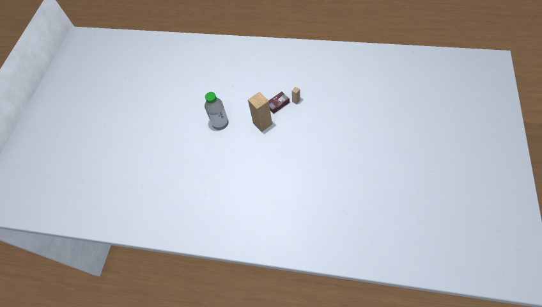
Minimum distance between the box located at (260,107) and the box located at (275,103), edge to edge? 2.7 centimeters
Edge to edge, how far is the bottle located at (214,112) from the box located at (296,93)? 20.6 centimeters
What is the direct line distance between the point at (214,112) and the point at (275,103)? 19.5 centimeters
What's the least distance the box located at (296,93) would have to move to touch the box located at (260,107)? 9.8 centimeters
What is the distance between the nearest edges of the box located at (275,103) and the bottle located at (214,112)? 12.5 centimeters
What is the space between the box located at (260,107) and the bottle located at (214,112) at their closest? 7.6 centimeters
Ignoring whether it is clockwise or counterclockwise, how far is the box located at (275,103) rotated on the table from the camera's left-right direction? 38 deg
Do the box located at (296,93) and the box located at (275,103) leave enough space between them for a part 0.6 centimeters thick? yep
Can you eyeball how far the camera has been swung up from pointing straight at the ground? 29 deg
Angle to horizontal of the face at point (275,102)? 0 deg
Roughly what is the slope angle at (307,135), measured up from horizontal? 0 deg
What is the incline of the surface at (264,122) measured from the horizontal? 90 deg
